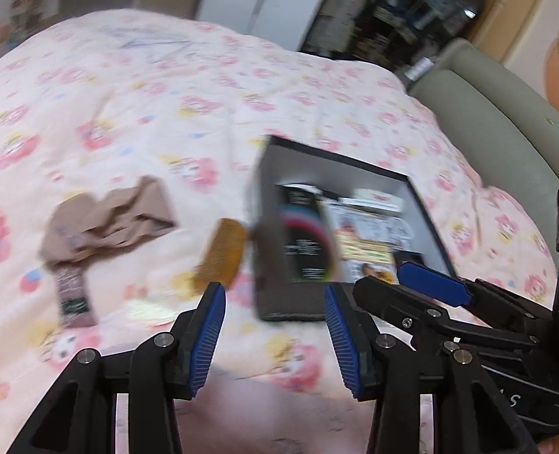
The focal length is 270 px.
Find a pink quilt. Give the pixel, then the depth in millimeters.
<98, 109>, 411 millimeters

How far does the camera sit from the point at <486, 99>?
890 millimeters

